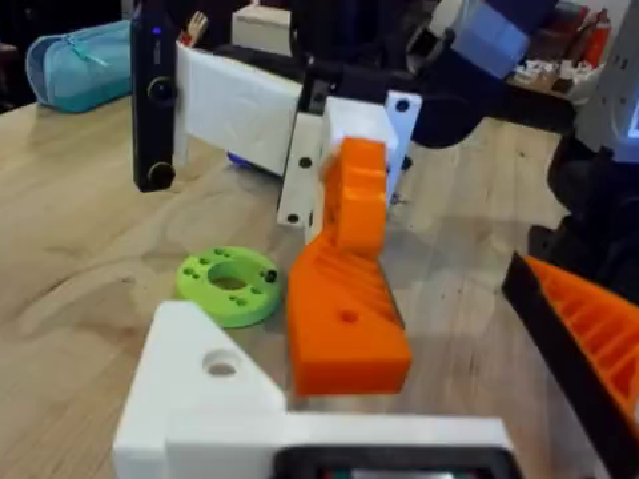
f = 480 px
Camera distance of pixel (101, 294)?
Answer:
0.394m or so.
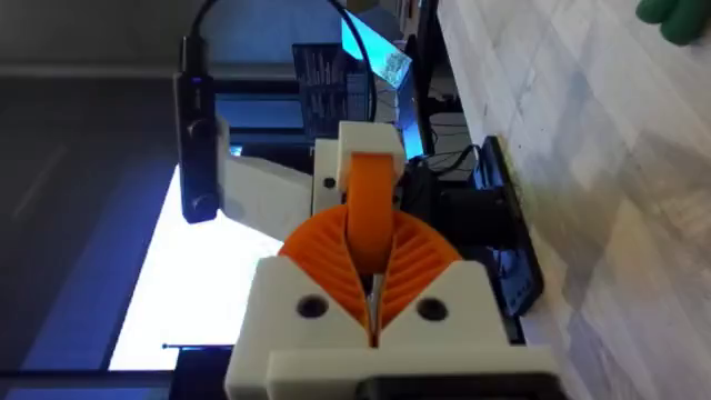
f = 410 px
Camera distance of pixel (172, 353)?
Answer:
2.434m or so.
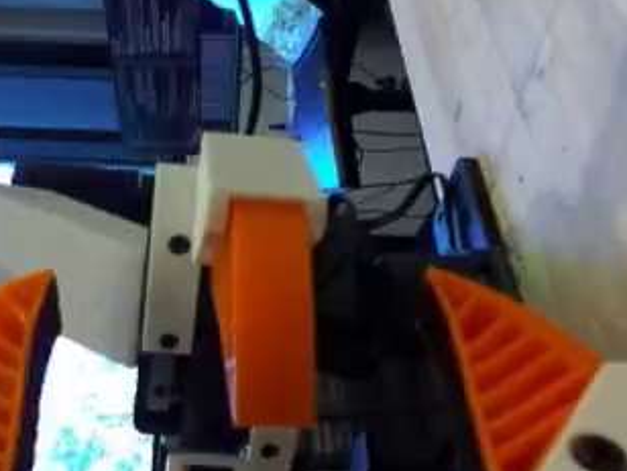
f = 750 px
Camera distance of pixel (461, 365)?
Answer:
0.143m or so.
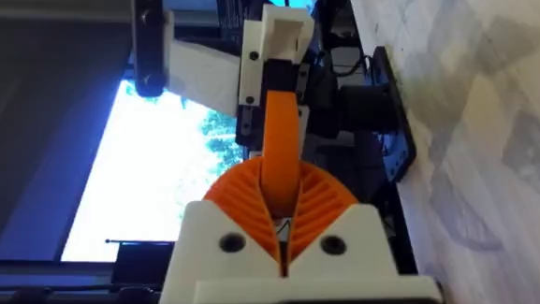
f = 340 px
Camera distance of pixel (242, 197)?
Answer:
0.138m or so.
